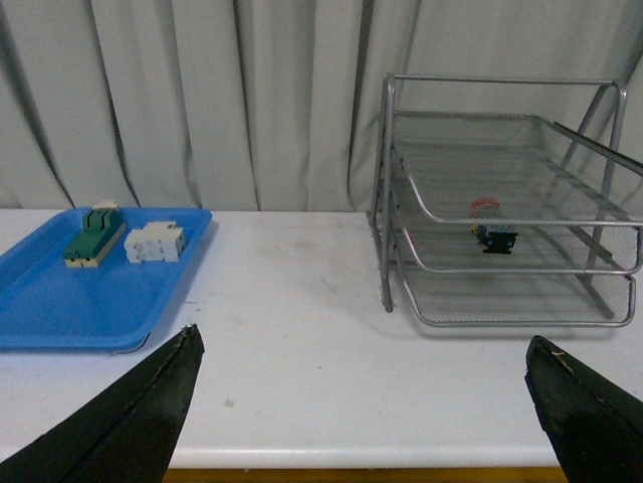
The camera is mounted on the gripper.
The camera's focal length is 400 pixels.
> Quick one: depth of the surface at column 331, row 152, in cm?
Maybe 67.2 centimetres.
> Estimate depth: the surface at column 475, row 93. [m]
Its depth is about 0.622 metres.
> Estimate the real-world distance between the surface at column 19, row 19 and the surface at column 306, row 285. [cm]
They're about 55.1 centimetres apart.
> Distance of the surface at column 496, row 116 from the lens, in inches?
Looks like 25.0 inches.
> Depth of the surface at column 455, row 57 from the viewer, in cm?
About 59.0 centimetres.
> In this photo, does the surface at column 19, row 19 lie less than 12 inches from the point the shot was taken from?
No
